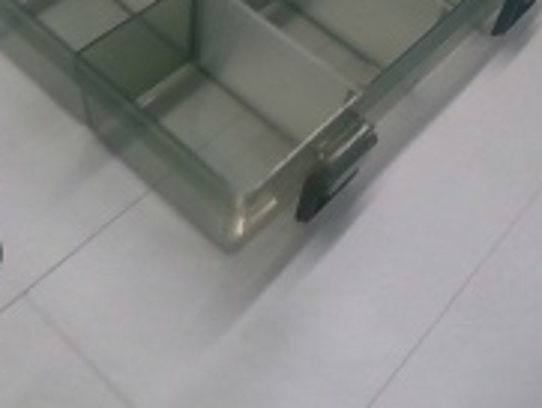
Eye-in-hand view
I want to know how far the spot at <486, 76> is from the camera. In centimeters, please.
around 24.9 cm
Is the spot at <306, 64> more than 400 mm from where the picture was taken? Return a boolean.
false
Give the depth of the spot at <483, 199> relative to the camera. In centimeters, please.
around 22.1 cm
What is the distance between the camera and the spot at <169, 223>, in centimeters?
around 20.2 cm
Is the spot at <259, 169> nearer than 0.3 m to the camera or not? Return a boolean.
true
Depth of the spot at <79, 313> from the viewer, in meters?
around 0.184 m
